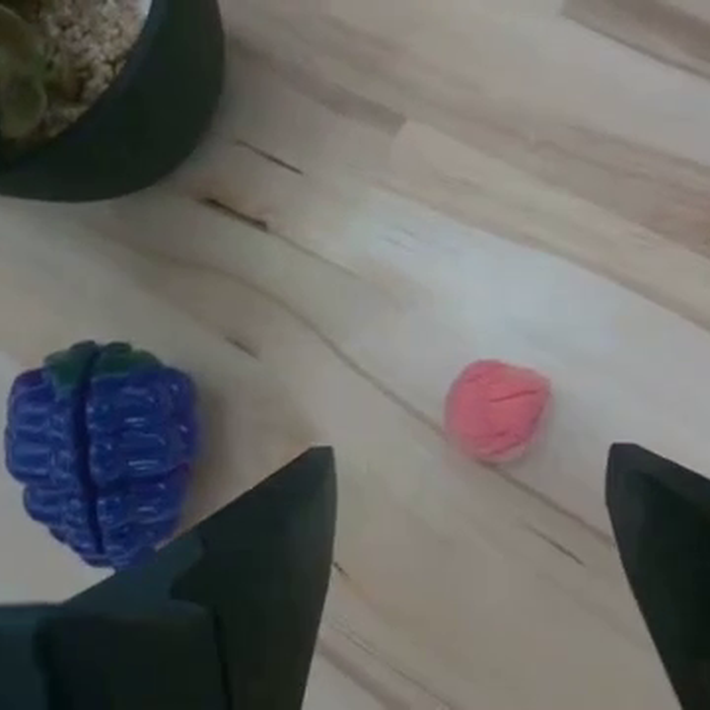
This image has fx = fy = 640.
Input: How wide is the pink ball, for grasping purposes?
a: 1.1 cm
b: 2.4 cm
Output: b: 2.4 cm
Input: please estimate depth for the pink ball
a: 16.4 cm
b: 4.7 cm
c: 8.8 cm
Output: a: 16.4 cm
